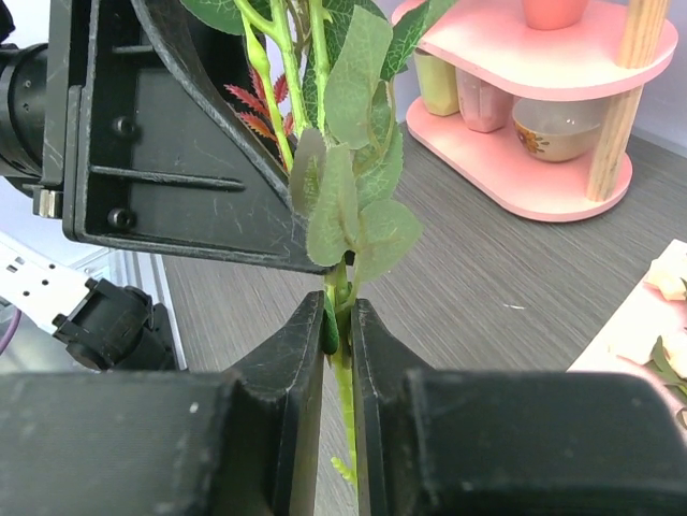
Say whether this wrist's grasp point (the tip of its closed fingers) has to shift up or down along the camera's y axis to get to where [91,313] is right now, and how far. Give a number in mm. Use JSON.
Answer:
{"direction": "down", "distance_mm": 40}

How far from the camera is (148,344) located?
1.656 feet

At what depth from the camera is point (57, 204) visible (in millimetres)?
136

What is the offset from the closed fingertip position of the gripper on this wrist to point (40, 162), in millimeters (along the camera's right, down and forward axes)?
(-123, -57, 22)

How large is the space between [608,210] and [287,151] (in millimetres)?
528

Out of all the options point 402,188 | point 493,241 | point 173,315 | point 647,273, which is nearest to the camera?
point 647,273

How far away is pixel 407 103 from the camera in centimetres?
81.1

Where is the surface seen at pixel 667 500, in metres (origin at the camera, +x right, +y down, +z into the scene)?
(0.022, 0.017, 0.029)

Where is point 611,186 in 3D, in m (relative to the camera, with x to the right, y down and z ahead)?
(0.311, -0.083, 0.487)

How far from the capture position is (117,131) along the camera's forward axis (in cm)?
13.6

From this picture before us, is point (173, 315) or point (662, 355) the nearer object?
point (662, 355)

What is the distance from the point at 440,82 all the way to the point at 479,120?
87mm

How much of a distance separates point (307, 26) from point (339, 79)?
2.5 cm

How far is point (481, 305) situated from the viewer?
483 mm

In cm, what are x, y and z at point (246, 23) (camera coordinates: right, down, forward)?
(-3.0, -7.1, 12.6)

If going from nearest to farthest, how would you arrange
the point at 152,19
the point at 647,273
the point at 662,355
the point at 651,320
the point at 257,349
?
the point at 257,349 < the point at 152,19 < the point at 662,355 < the point at 651,320 < the point at 647,273

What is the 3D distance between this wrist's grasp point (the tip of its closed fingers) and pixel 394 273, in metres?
0.404

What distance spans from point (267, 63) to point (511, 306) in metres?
0.420

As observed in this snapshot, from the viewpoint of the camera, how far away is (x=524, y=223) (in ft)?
1.789

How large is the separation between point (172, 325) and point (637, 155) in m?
0.687

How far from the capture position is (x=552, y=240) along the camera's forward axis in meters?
0.516

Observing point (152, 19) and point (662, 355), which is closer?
point (152, 19)

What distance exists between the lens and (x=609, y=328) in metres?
0.426

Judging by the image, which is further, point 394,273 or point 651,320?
point 394,273

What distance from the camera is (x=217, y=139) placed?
0.130 m

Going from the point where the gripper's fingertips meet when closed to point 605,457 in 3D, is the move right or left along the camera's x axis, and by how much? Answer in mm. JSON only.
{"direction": "right", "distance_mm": 22}

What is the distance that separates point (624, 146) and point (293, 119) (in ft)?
1.491
